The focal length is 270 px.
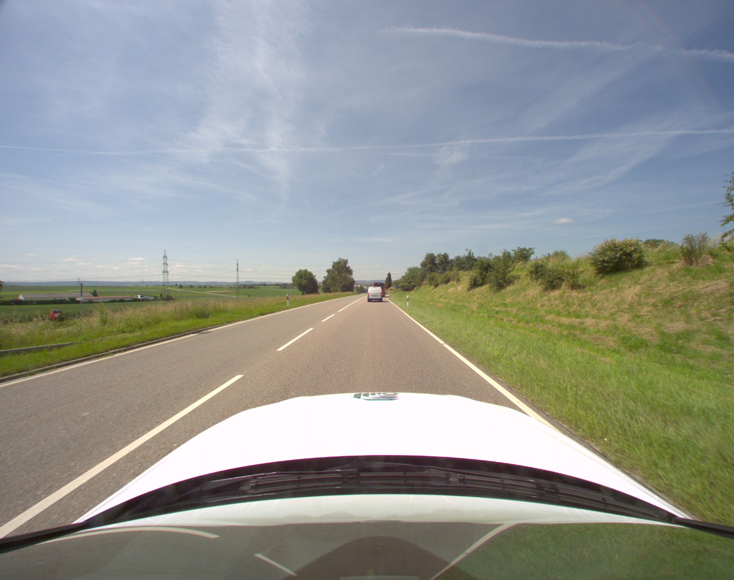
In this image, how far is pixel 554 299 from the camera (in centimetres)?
1219

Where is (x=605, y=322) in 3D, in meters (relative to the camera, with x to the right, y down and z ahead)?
(7.11, 1.01, 8.35)

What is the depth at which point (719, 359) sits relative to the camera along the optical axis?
5218 millimetres

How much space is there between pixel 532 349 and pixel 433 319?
19.6 feet

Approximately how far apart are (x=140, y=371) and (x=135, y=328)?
22.2 ft

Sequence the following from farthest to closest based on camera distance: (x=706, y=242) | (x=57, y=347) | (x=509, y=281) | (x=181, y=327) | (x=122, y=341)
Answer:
1. (x=509, y=281)
2. (x=706, y=242)
3. (x=181, y=327)
4. (x=122, y=341)
5. (x=57, y=347)

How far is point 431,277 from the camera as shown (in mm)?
46781

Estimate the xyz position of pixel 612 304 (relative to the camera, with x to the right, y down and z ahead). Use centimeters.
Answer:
(795, 52, 907)

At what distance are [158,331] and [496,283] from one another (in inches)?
745

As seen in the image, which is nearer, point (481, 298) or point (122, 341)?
point (122, 341)

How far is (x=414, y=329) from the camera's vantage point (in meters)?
10.4

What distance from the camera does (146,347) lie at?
24.4 feet

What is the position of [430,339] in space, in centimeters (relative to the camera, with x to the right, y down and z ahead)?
(172, 150, 806)

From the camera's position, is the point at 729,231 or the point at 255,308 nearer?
the point at 729,231

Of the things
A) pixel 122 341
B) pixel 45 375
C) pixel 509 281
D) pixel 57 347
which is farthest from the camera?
pixel 509 281

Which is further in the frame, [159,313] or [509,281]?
[509,281]

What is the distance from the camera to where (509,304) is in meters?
14.8

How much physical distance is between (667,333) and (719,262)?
3700mm

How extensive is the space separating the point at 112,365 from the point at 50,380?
94cm

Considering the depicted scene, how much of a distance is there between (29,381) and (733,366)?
486 inches

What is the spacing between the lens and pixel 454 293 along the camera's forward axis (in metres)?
27.7

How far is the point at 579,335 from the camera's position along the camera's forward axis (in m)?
8.11

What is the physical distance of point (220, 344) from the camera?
7.71 meters
